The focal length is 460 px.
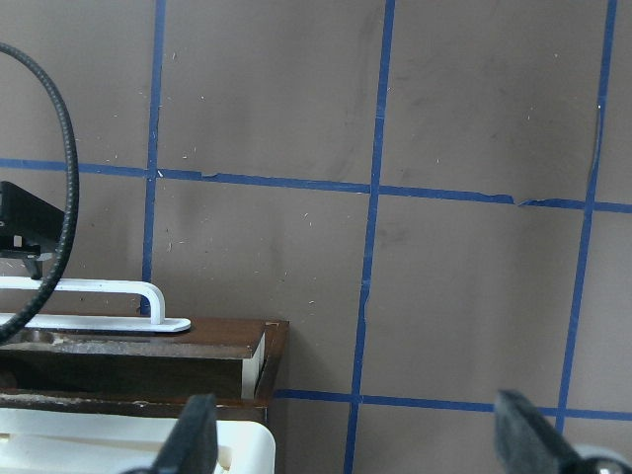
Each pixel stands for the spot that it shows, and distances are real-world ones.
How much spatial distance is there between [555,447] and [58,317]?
0.432m

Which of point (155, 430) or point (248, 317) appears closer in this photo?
point (155, 430)

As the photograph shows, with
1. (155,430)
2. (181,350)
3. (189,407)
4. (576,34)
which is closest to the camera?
(189,407)

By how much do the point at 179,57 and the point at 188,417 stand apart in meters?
0.446

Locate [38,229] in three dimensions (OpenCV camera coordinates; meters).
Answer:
(-0.200, -0.007, 0.327)

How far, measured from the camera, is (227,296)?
510mm

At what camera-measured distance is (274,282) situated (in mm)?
508

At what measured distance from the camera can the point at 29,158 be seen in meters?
0.495

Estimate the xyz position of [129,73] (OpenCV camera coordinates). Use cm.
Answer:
(-20.0, -17.6, 48.8)

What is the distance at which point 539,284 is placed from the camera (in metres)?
0.508

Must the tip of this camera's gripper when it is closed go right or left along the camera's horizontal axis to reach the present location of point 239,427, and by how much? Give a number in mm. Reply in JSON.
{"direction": "left", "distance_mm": 62}

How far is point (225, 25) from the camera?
1.588ft

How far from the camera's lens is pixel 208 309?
1.677ft

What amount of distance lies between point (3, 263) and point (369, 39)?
466 mm

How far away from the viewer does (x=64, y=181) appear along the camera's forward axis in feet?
1.634

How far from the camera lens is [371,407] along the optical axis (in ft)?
1.706

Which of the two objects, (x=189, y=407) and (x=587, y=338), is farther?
(x=587, y=338)

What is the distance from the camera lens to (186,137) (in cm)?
49.5

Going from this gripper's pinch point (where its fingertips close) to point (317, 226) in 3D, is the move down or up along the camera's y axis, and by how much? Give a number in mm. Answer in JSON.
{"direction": "up", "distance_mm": 71}

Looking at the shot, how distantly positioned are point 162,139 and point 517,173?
38.6 cm

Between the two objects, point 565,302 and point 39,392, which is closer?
point 39,392

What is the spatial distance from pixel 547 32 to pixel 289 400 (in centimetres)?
48.9

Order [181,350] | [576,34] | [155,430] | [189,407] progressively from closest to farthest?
1. [189,407]
2. [155,430]
3. [181,350]
4. [576,34]

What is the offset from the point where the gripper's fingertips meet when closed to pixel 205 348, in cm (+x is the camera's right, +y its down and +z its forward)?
(-10.3, 3.2, 21.4)

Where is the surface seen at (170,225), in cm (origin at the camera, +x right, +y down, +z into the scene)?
(-16.1, -1.4, 50.3)

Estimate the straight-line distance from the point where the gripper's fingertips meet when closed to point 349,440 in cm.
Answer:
40.3

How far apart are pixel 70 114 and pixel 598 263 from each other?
599 mm
